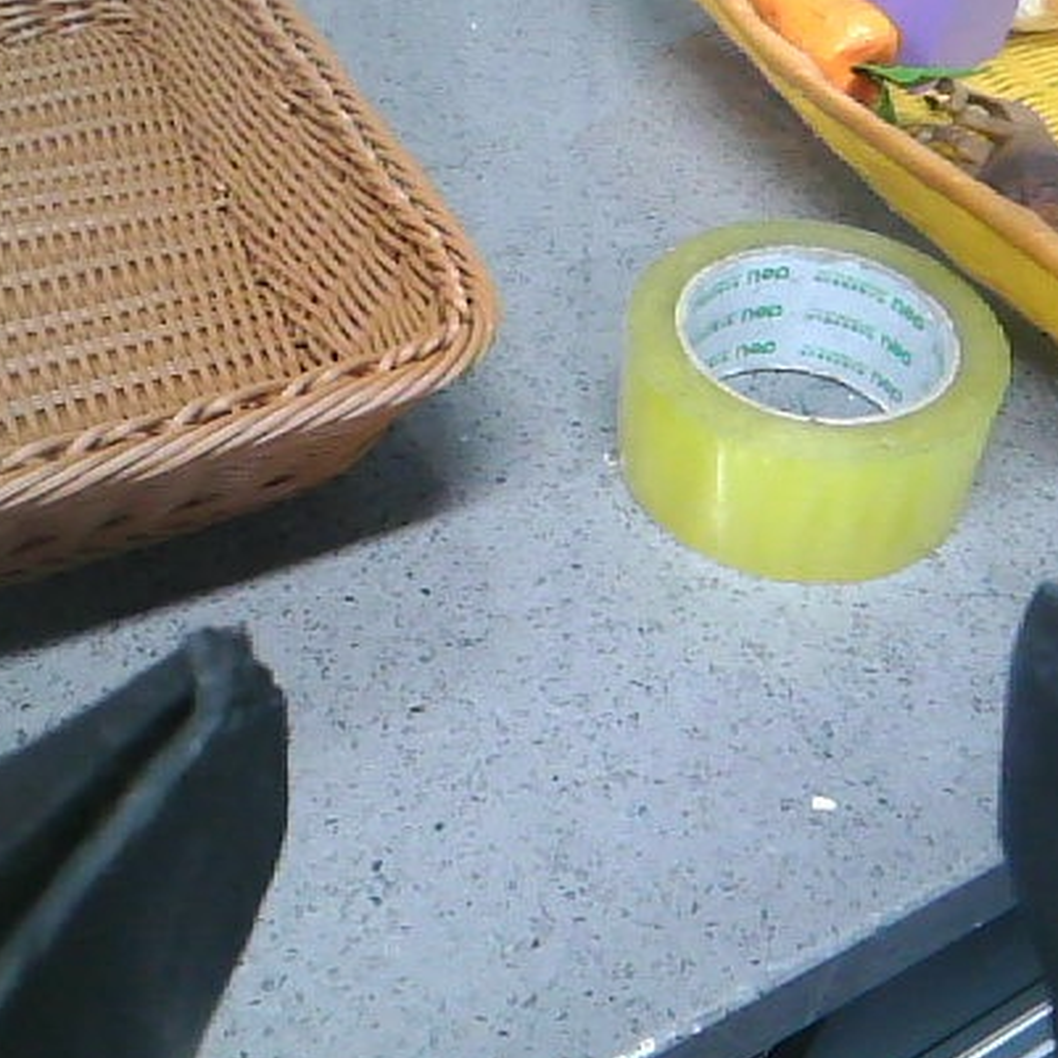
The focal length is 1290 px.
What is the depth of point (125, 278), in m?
0.411
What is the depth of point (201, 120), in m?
0.460
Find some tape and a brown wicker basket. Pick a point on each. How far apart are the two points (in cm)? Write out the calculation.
Tape: at (790, 494), depth ≈ 33.7 cm
Brown wicker basket: at (151, 275), depth ≈ 41.2 cm
Difference in the image plane ≈ 20.7 cm
Depth difference = 41.2 − 33.7 = 7.5 cm
Total distance = √(difference in the image plane² + depth difference²) = √(20.7² + 7.5²) = 22.0 cm
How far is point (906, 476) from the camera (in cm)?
33.6
